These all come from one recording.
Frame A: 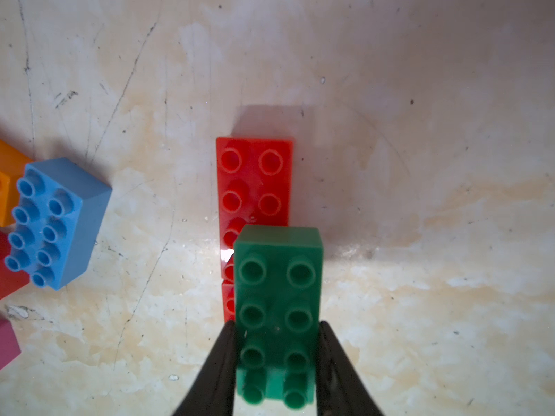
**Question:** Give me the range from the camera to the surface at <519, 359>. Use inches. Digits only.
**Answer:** 5.3

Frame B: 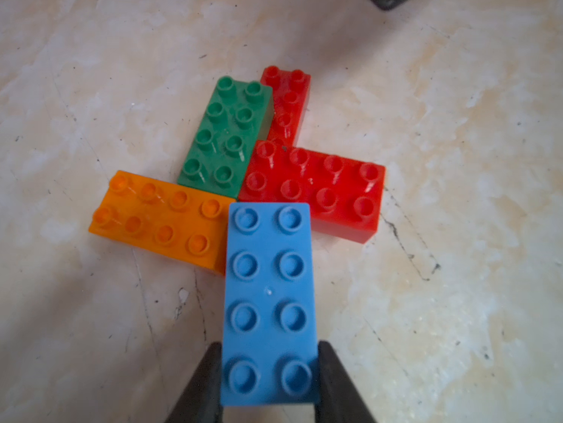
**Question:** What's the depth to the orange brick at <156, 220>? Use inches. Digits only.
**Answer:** 4.4

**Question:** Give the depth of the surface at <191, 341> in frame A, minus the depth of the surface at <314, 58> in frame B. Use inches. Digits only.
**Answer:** -1.4

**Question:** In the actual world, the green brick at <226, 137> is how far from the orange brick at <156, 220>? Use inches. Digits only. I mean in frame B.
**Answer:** 2.0

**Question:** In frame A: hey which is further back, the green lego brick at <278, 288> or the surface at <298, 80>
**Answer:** surface at <298, 80>

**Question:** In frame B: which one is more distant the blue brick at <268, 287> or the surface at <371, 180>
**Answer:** surface at <371, 180>

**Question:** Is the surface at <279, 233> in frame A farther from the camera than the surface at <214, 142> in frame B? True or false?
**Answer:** false

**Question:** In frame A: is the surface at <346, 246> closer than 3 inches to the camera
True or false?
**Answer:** false

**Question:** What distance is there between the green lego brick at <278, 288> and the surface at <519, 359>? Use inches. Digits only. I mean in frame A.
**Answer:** 5.9

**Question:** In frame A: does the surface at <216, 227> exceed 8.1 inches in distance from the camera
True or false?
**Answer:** false

